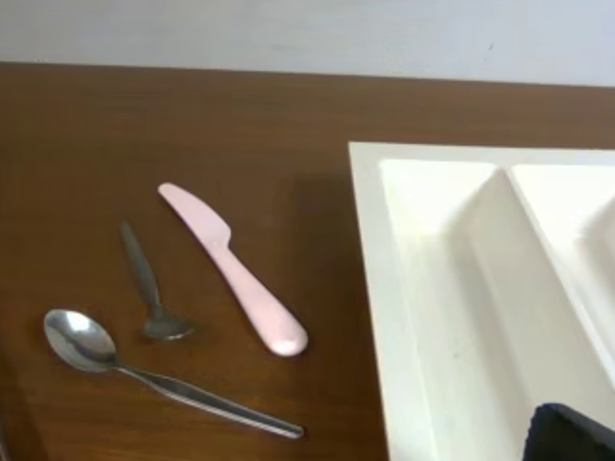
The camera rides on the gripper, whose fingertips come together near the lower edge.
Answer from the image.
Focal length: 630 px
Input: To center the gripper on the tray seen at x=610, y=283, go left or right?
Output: Right.
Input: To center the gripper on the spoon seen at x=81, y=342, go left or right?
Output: Left.
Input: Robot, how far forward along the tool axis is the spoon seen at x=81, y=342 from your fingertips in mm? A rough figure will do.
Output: 195 mm.
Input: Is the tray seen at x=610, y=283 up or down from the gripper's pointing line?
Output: Down.
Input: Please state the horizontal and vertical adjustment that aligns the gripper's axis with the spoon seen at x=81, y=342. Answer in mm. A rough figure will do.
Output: 80 mm left, 130 mm down.
